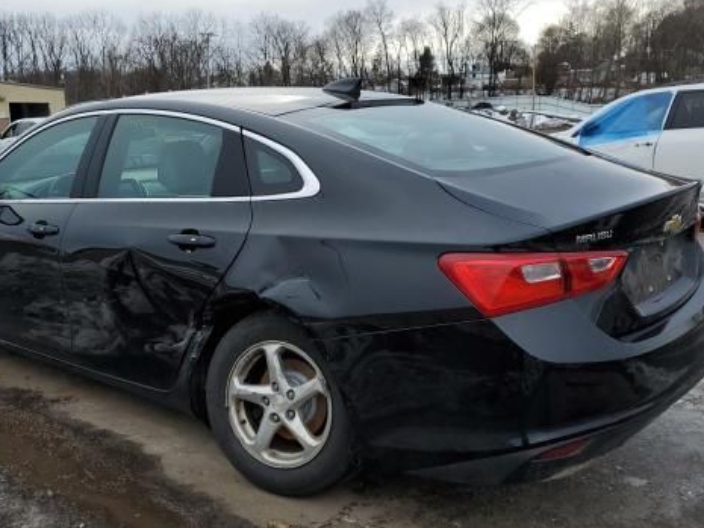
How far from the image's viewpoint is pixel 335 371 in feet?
8.73

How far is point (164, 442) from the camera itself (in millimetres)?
3574

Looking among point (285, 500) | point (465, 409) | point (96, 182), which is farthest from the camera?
point (96, 182)

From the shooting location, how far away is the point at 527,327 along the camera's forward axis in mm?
2382

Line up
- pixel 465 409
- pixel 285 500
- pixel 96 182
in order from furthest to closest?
pixel 96 182 → pixel 285 500 → pixel 465 409

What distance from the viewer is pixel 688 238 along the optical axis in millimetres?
3206

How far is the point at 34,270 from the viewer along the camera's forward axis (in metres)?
3.84

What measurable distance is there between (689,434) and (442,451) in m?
1.67

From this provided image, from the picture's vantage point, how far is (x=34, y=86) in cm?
5820

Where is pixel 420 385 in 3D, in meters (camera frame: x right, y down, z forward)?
(0.22, 0.39, 2.52)

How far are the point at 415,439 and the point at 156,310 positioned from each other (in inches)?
50.9

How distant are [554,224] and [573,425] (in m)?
0.62

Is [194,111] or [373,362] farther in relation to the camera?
[194,111]

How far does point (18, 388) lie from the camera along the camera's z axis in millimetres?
4289

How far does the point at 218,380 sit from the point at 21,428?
1.32 m

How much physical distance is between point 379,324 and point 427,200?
0.44 metres

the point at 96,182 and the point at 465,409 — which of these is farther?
the point at 96,182

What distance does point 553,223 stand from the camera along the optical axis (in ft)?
8.12

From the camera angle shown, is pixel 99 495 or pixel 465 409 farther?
pixel 99 495

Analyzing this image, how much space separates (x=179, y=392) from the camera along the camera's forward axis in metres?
3.26

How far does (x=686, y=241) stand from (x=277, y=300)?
164 centimetres

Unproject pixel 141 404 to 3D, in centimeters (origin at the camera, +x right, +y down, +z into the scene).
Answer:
(-110, 74, 402)

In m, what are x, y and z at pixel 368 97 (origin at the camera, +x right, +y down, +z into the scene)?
(0.08, -0.79, 3.77)
